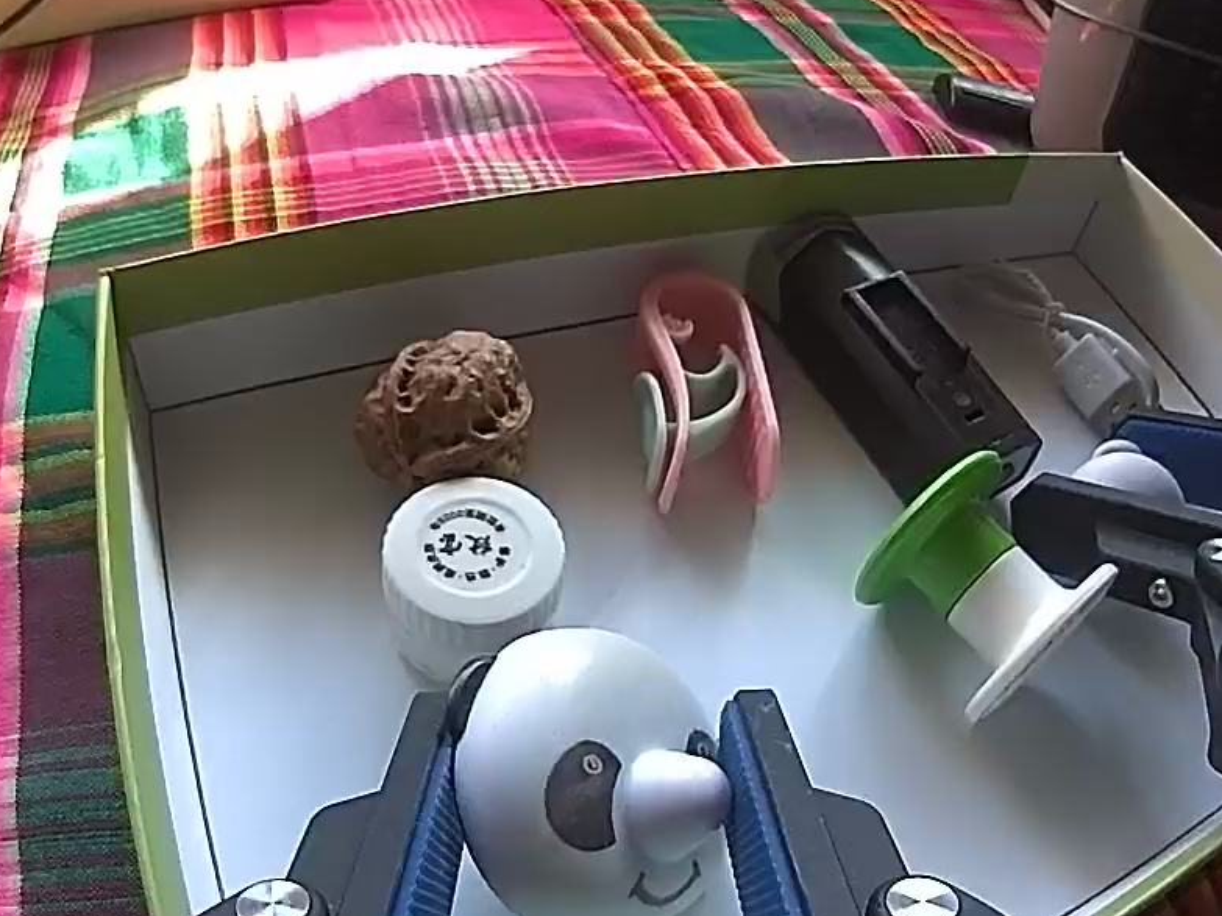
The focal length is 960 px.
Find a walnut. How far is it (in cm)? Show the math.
Position in the image: (447, 411)
Edges: (356, 418), (532, 401)
Size in pixels = sqrt((532 - 356)^2 + (418 - 401)^2) = 177 px
Real size ≈ 2.9 cm
Distance from the camera = focal length * real size / size in pixels = 960 * 2.9 / 177 = 15.7 cm
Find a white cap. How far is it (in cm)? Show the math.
Position in the image: (473, 551)
Edges: (389, 611), (553, 515)
Size in pixels = sqrt((553 - 389)^2 + (611 - 515)^2) = 190 px
Real size ≈ 2.8 cm
Distance from the camera = focal length * real size / size in pixels = 960 * 2.8 / 190 = 14.1 cm
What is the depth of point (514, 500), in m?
0.145
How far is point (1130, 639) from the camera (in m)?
0.164
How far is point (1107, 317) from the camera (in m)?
0.226
